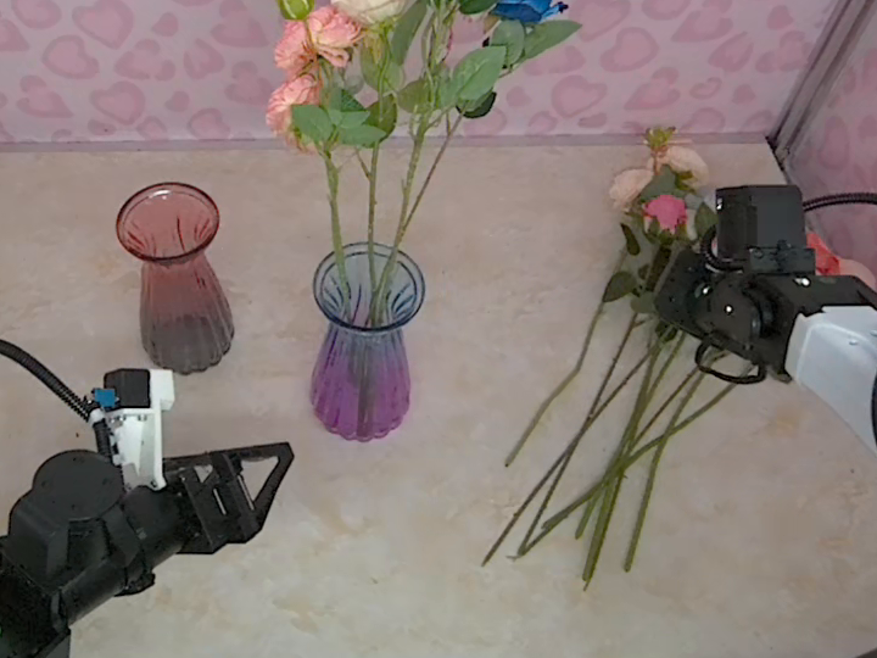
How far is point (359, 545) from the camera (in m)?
0.891
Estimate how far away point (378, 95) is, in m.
0.796
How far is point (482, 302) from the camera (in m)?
1.074
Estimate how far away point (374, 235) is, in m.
0.835
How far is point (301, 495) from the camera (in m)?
0.923
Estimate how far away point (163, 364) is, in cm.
100.0
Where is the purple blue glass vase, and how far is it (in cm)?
(369, 294), 87.0 cm
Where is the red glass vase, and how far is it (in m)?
(186, 324), 0.939 m
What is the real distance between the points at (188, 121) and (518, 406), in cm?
57.9
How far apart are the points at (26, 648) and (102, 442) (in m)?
0.142
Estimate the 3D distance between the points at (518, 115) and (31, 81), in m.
0.651
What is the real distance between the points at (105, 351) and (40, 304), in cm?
10.7
